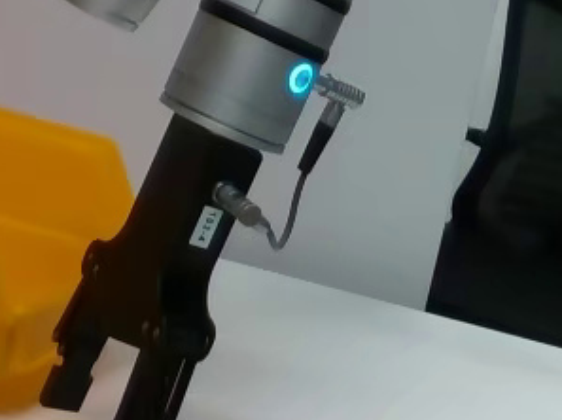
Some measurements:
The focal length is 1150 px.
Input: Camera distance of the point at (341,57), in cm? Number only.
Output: 87.4
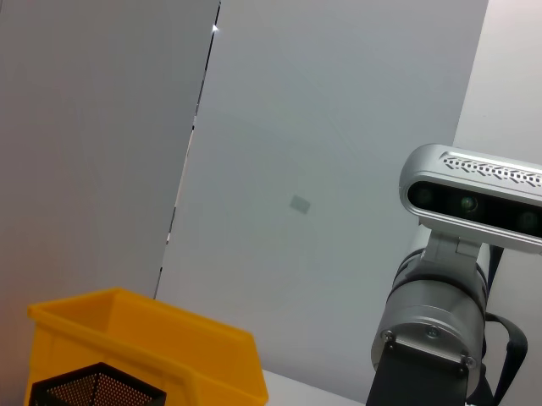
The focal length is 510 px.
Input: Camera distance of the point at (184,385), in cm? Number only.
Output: 43.5
